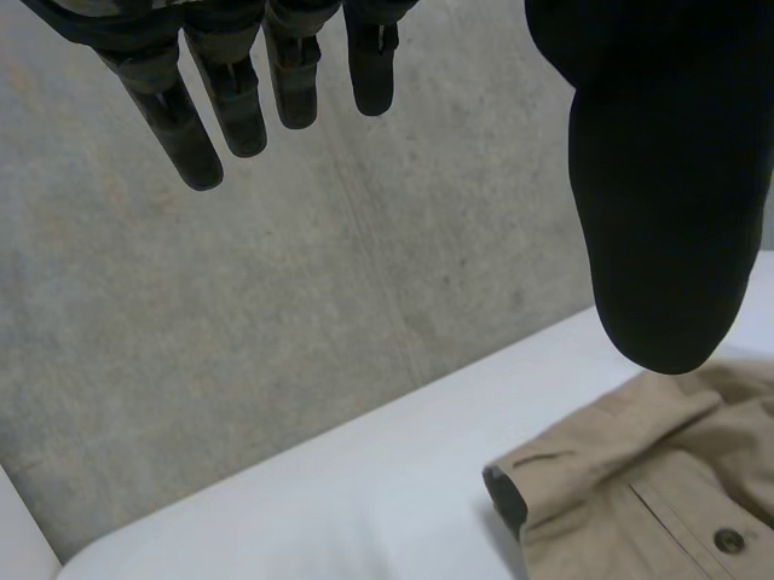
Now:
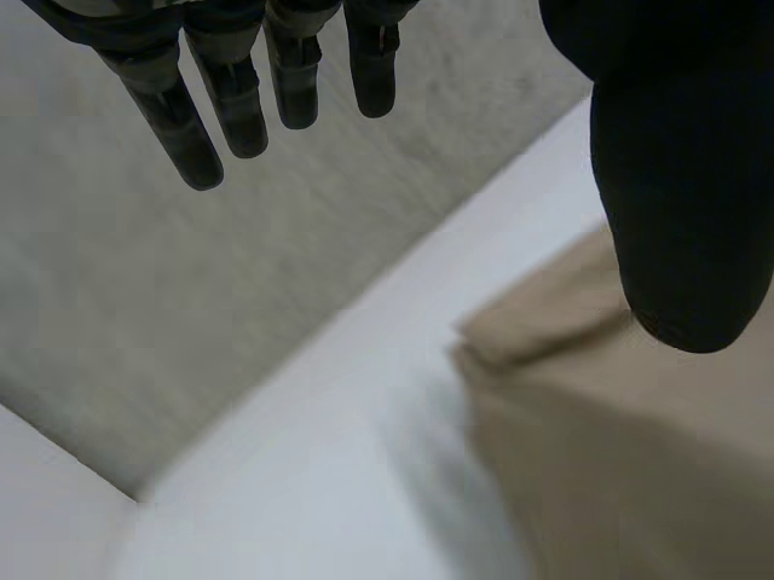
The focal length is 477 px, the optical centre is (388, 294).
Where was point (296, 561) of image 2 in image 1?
out of view
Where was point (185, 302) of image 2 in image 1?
[183, 392]
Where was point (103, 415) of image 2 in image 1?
[68, 470]
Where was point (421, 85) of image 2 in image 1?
[436, 276]
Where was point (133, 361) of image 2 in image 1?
[117, 430]
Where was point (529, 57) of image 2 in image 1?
[525, 278]
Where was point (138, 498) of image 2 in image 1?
[64, 561]
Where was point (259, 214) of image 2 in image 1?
[273, 338]
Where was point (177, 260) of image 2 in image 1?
[191, 355]
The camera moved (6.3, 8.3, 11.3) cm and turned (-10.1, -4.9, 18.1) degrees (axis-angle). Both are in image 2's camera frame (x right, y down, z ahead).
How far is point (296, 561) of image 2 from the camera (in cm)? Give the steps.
In image 1: out of view, so can't triangulate
Estimated depth ~ 36.2 cm
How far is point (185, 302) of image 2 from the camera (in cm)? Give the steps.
In image 1: (183, 392)
Lens distortion: small
Without the rotation = (183, 392) rotated by (10.1, 4.9, -18.1) degrees = (259, 355)
Shift in x = 259 - 185 = 74 px
Pixels from centre = 259 - 388 = -129 px
Depth = (focal length * move right - pixels from centre * move ahead) / shift = (477 * 6.3 - (-129) * 11.3) / 74 = (3005.1 - (-1457.7)) / 74 = 4462.8 / 74 = 60.3 cm
